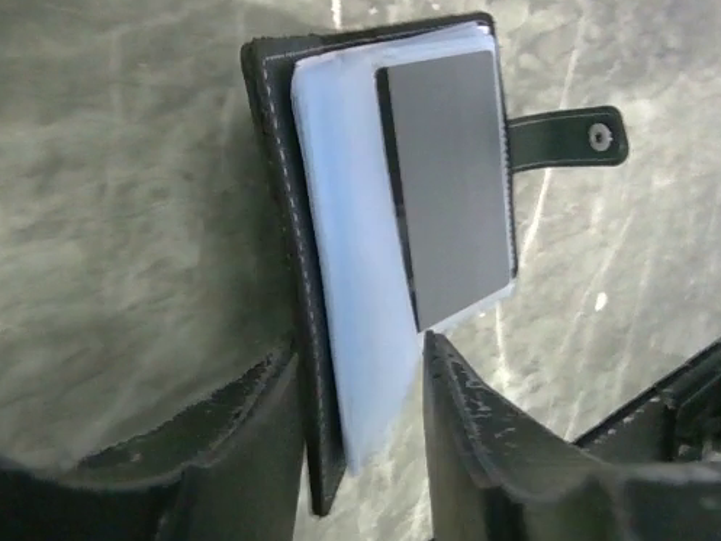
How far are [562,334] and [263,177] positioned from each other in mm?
186

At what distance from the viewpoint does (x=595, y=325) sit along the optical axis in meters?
0.324

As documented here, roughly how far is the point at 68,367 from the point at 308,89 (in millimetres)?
86

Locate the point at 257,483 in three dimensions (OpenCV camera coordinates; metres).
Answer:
(-0.013, 0.027, 0.081)

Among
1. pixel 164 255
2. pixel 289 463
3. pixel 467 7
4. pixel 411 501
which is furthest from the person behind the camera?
pixel 411 501

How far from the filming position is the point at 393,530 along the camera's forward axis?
9.40 inches

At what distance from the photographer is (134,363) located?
0.526 feet

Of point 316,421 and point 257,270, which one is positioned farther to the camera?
point 257,270

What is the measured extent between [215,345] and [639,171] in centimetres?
25.6

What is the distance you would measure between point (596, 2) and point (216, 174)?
207 mm

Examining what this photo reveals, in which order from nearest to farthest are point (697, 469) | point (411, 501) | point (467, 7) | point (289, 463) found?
point (697, 469), point (289, 463), point (467, 7), point (411, 501)

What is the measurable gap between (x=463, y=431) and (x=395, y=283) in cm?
7.8

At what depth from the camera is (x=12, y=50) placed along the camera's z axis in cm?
13.3

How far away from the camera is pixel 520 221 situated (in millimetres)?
263

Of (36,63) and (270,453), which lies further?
(36,63)

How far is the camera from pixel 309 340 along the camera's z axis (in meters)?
0.137

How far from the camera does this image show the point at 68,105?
0.141 meters

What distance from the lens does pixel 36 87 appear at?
0.448 ft

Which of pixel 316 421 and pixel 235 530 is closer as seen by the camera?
pixel 235 530

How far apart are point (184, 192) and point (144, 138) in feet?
0.054

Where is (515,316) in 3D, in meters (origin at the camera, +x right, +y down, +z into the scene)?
(0.068, 0.020, 0.272)

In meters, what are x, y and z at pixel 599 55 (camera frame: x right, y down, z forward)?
(0.112, -0.100, 0.286)

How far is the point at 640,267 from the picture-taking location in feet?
1.147
